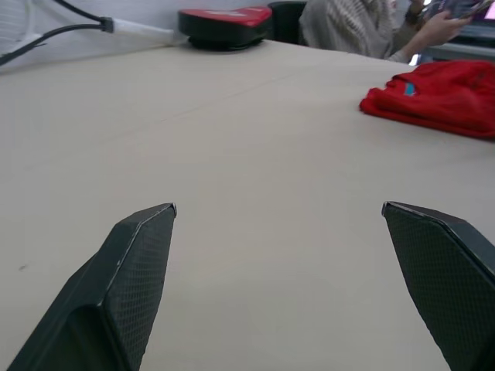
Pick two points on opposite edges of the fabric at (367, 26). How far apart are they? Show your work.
True size ≈ 39.2 cm
Opposite edges: (302, 15), (414, 34)
Size in pixels = √((414 - 302)² + (34 - 15)²) = 114 px
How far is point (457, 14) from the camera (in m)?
0.97
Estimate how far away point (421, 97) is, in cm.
40.0
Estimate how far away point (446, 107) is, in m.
0.37
